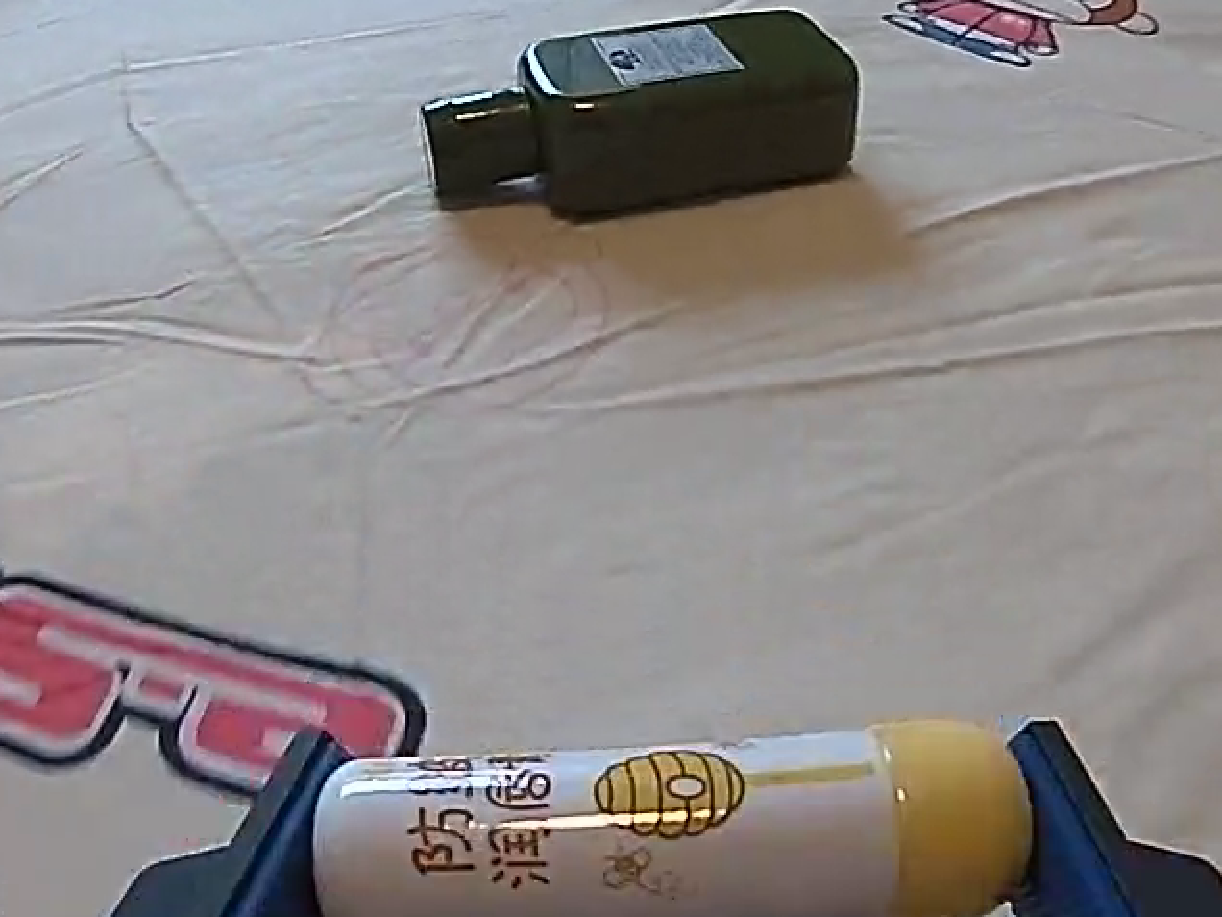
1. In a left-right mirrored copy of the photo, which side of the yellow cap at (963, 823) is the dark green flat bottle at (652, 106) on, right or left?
right
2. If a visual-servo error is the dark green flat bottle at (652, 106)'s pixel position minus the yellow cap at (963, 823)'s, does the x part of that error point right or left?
left
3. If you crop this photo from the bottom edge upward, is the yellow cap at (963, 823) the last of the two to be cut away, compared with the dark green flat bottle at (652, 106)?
no
